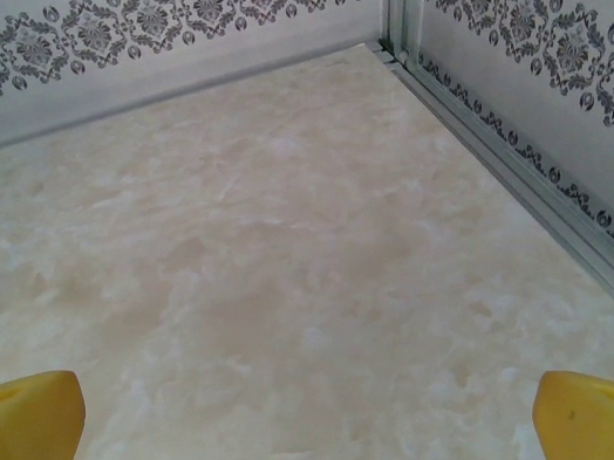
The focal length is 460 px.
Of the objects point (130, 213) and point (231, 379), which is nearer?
point (231, 379)

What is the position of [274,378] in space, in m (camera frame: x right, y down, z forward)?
(-0.020, 0.091, 0.282)

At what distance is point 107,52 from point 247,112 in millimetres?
164

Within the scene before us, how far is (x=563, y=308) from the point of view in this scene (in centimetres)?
29.4

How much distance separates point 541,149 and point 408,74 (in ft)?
0.575

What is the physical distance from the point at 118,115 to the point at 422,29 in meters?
0.367

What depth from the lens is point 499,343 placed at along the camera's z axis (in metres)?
0.283

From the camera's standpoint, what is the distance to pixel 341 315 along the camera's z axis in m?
0.306

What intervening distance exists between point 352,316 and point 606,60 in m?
0.260

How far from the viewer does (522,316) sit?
29.3cm

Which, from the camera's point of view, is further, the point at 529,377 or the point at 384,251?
the point at 384,251

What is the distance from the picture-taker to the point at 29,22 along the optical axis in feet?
1.423

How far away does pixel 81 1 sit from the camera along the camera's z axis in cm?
43.7

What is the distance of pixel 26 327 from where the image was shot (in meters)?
0.323

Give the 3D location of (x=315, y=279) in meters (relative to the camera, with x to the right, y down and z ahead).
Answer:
(0.006, 0.035, 0.327)

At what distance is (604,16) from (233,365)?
1.143 feet

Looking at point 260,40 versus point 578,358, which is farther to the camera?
point 260,40

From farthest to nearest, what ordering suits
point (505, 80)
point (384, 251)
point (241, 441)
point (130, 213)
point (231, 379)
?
point (505, 80) > point (130, 213) > point (384, 251) > point (231, 379) > point (241, 441)

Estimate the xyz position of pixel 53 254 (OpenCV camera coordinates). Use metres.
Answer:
(-0.202, 0.020, 0.366)

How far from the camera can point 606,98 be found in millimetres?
338

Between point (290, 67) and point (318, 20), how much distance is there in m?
0.071

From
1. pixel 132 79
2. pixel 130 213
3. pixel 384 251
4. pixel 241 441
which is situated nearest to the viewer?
pixel 241 441

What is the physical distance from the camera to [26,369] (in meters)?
0.302
